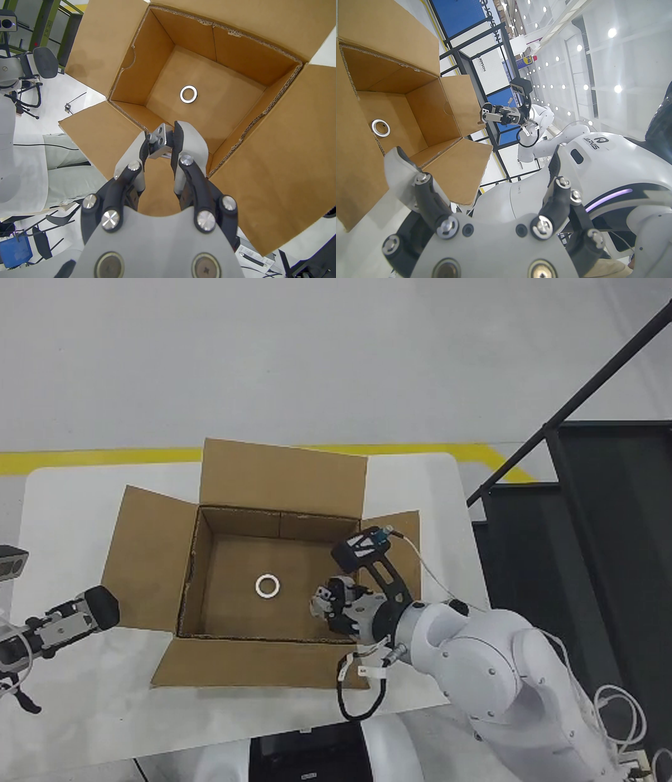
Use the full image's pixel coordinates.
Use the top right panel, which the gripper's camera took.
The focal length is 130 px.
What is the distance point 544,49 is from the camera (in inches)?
215.63

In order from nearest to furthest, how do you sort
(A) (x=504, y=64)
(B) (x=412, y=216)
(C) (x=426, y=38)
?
(B) (x=412, y=216)
(C) (x=426, y=38)
(A) (x=504, y=64)

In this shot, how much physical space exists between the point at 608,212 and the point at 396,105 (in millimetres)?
682

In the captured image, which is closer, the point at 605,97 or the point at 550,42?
the point at 605,97

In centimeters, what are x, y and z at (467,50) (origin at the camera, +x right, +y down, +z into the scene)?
(-65.2, -203.5, 274.0)

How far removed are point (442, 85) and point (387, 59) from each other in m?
0.21

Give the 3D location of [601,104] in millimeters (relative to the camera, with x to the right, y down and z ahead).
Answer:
(3746, -1305, 4315)

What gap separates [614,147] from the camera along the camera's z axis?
0.31 m

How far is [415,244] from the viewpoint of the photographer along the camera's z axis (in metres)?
0.07

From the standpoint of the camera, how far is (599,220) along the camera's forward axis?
0.30 meters

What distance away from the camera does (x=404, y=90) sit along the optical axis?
1.398 ft

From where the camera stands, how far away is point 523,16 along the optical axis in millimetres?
4516

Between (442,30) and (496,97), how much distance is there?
1.86 metres

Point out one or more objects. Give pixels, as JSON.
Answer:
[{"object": "ring", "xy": [381, 128]}]

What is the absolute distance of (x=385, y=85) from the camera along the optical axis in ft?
1.11

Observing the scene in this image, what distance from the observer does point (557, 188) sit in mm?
77

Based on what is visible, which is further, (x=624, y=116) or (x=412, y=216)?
(x=624, y=116)

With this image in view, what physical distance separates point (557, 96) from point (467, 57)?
19.733ft
